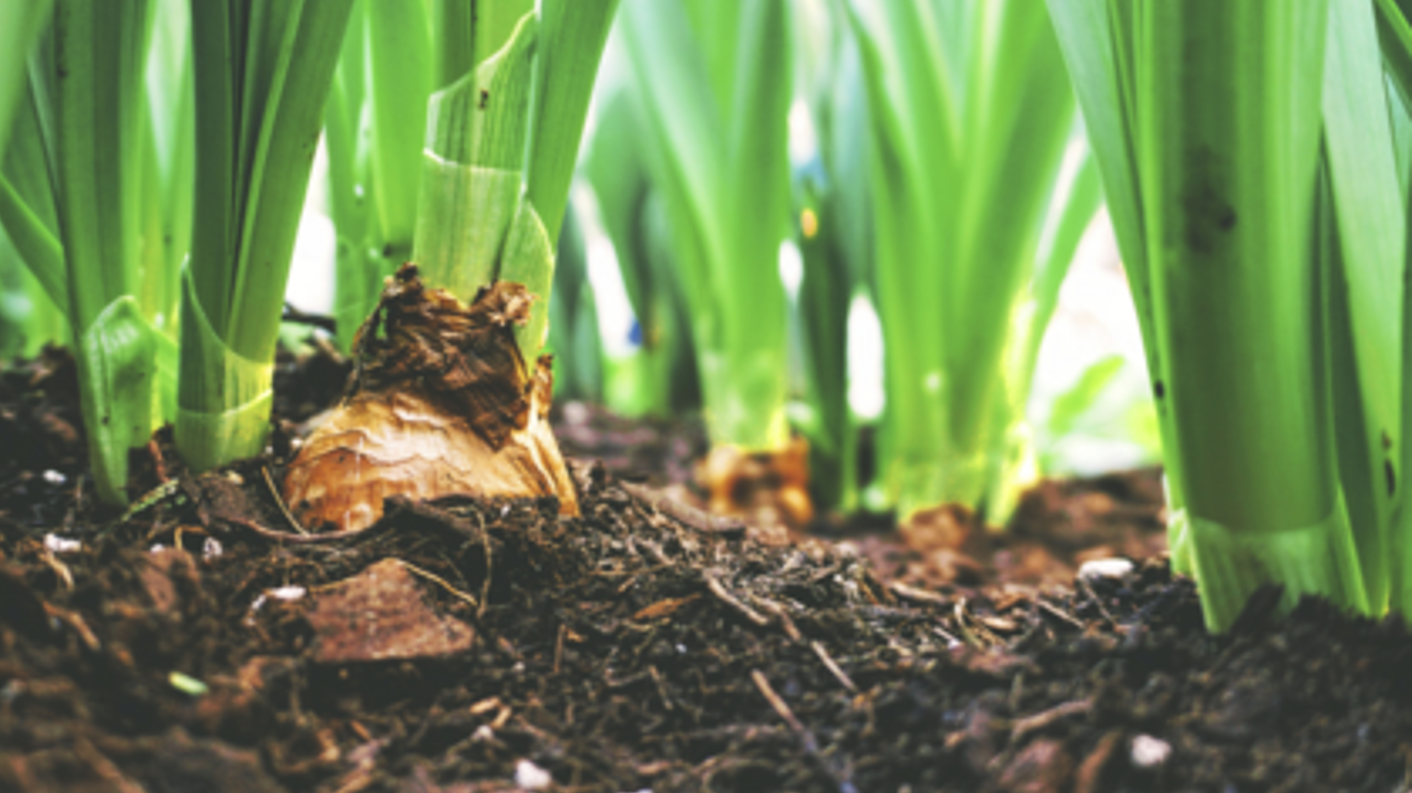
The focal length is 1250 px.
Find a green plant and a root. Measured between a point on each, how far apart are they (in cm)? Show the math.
Green plant: at (102, 132), depth ≈ 18.8 cm
Root: at (432, 411), depth ≈ 19.1 cm
Gap across the image ≈ 6.5 cm
Depth gap = 19.1 - 18.8 = 0.3 cm
Straight-line distance = √(gap across the image² + depth gap²) = √(6.5² + 0.3²) = 6.5 cm
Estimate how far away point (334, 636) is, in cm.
15.1
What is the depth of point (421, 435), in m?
0.19
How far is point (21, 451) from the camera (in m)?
0.22
